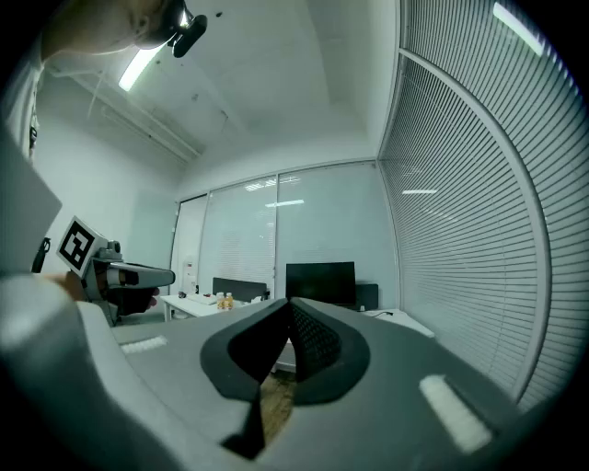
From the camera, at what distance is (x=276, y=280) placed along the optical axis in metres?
1.36

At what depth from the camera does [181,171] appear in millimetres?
2329

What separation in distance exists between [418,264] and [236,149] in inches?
106.32

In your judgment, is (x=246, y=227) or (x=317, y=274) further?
(x=246, y=227)

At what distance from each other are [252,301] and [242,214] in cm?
101.2

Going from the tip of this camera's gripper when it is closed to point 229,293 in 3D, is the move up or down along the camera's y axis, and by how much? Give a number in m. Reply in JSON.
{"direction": "down", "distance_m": 0.435}

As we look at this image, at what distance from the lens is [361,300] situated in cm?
106.5

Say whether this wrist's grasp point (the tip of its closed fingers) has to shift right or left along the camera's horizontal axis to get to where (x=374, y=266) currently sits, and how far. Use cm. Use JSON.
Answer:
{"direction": "right", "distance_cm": 73.2}

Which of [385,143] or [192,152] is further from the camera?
[192,152]

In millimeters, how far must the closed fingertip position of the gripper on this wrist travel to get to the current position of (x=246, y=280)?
1528

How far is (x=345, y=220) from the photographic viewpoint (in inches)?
51.25

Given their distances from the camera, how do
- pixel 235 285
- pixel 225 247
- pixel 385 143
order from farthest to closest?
pixel 225 247 > pixel 235 285 > pixel 385 143

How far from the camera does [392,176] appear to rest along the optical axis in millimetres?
1057

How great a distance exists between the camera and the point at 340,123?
1.53 m

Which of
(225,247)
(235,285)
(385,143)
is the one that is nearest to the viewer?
(385,143)

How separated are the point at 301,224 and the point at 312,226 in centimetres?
11.7

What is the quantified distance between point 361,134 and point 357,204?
964 millimetres

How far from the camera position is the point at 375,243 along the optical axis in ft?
3.86

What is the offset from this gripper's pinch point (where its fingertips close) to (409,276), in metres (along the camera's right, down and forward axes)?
(0.925, 0.290, 0.781)

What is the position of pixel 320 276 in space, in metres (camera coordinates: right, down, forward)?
(0.220, 0.357, 1.109)

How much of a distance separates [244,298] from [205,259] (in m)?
0.82

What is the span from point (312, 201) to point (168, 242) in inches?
101.87

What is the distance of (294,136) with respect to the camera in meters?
1.68

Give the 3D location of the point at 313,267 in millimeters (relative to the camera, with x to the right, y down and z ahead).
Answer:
(163, 288, 1149)

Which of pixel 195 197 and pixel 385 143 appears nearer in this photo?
pixel 385 143

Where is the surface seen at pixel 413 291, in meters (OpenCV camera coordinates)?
(0.905, 0.439, 0.815)

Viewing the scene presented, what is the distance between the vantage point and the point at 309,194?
1465 millimetres
